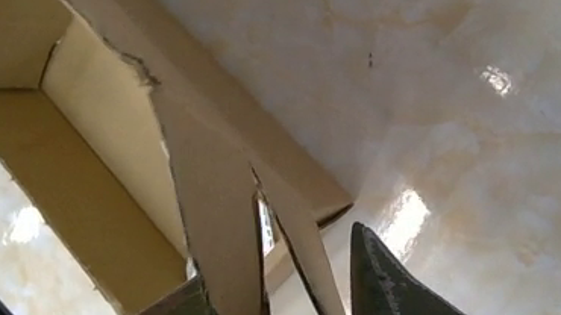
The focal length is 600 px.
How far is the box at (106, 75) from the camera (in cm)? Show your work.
Physical span ≈ 10.5 cm
Endpoints: (9, 171), (169, 14)
Span in the image = √((169 − 9)² + (171 − 14)²) = 224 px
Distance from the camera = focal length × physical span / span in the image = 600 × 10.5 / 224 = 28.1 cm
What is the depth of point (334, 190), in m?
0.255
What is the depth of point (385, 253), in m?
0.125
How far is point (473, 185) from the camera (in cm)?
23.5
